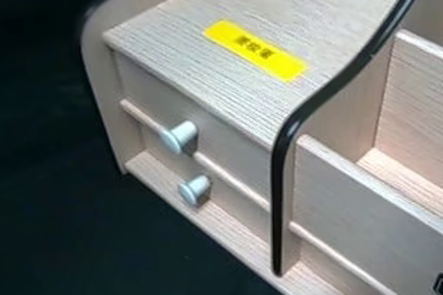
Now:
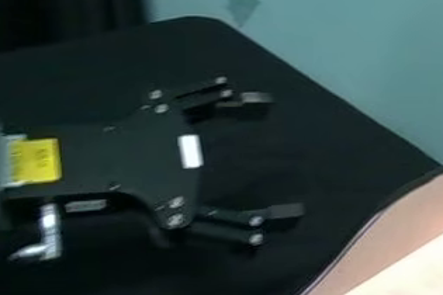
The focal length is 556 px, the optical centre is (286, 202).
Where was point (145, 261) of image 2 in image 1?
[31, 32]
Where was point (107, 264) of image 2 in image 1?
out of view
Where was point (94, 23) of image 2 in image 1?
out of view
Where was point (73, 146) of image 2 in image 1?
out of view
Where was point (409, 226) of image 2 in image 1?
out of view
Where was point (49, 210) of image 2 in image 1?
out of view
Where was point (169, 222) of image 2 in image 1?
out of view
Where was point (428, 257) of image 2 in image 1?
out of view
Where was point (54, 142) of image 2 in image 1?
out of view
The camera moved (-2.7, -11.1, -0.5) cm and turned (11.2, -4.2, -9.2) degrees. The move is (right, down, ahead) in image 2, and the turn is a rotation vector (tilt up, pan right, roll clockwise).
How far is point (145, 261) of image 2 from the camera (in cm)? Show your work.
In image 1: (31, 32)
Lens distortion: small
With the camera's turn undone = (31, 32) rotated by (-11.2, 4.2, 9.2) degrees = (108, 116)
Shift in y = 116 - 261 = -145 px
Pixels from centre = 116 - 202 = -86 px
Depth = (focal length · move down - pixels from centre · move ahead) / shift = (556 · (-11.1) - (-86) · (-0.5)) / (-145) = (-6171.6 - 43) / (-145) = -6214.6 / (-145) = 42.9 cm
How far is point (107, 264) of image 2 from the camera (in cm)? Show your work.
In image 1: out of view, so can't triangulate
Depth ≈ 41.3 cm
